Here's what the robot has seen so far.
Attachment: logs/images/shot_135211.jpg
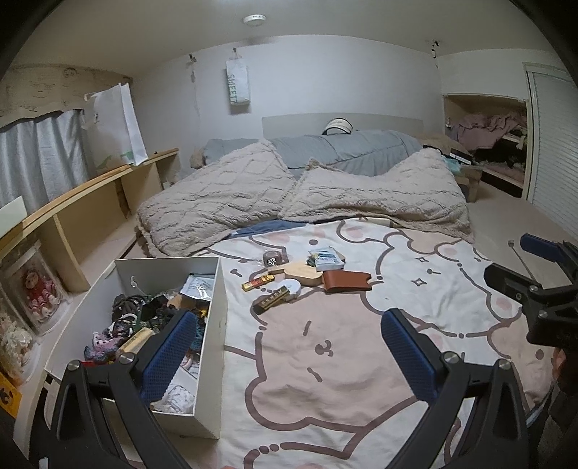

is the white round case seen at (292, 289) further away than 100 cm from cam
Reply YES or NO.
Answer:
NO.
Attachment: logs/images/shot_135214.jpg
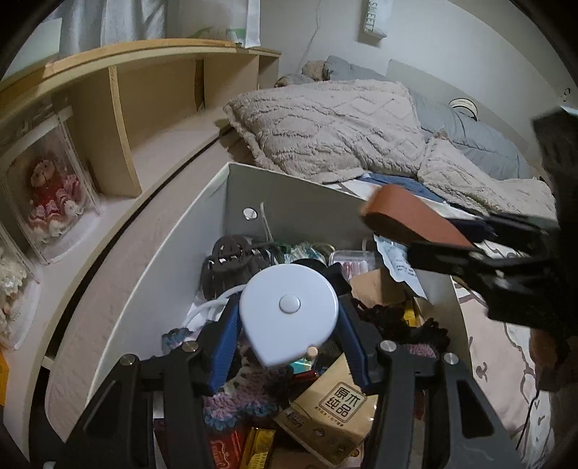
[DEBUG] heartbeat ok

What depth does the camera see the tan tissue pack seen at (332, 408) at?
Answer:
About 10.8 cm.
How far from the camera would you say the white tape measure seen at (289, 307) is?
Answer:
About 10.6 cm.
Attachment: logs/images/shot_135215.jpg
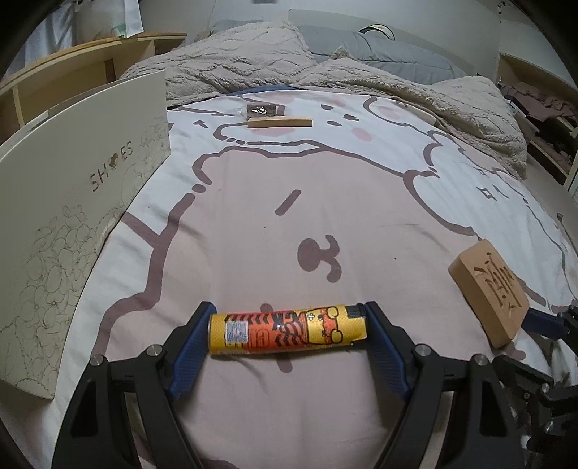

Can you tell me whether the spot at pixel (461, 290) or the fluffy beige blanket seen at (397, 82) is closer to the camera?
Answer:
The spot at pixel (461, 290).
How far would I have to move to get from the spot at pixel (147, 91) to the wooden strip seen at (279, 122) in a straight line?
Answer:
About 19.6 cm.
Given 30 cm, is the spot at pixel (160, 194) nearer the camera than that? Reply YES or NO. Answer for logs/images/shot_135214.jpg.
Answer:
NO.
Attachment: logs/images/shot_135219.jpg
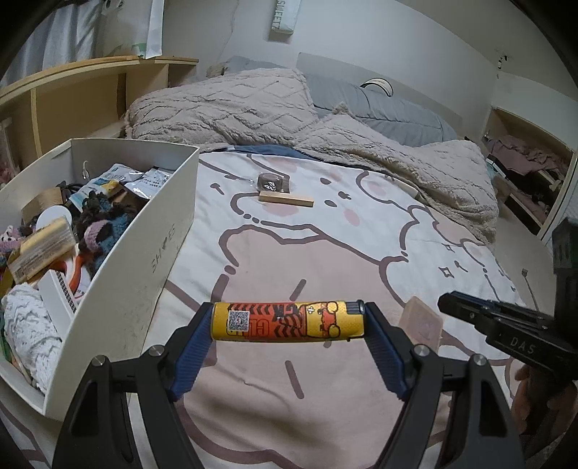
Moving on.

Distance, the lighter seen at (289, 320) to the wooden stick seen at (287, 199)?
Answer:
About 31.0 cm.
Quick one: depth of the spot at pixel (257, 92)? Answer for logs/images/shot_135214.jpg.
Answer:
About 49.3 cm.
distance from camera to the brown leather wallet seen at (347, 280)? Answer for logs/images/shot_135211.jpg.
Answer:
About 45.9 cm.
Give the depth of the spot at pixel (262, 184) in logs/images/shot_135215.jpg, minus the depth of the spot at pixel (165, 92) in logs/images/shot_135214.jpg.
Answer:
-35.4 cm.
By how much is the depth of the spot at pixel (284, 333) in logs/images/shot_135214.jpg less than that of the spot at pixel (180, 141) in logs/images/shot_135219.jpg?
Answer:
34.4 cm.
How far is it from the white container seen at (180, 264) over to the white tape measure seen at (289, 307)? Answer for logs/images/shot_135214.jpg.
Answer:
About 11.6 cm.
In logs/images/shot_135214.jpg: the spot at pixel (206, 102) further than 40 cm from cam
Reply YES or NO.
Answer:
YES.
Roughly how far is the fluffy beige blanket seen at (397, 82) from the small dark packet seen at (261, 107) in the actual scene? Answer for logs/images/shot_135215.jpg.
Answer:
About 34.9 cm.
